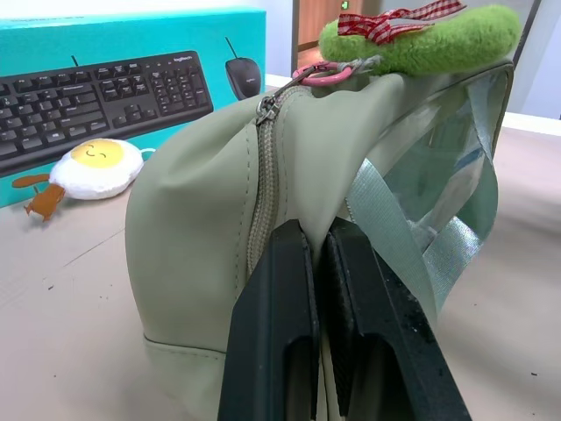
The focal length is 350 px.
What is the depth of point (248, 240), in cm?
11.3
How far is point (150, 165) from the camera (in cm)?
12.3
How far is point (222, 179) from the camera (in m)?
0.109
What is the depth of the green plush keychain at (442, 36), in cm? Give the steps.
Physical size ≈ 7.4 cm
Edges: (319, 46), (521, 30)
Size in the image = √((521 − 319)² + (46 − 30)²) = 203 px
Depth = focal length × physical size ÷ size in the image = 350 × 7.4 ÷ 203 = 12.8 cm
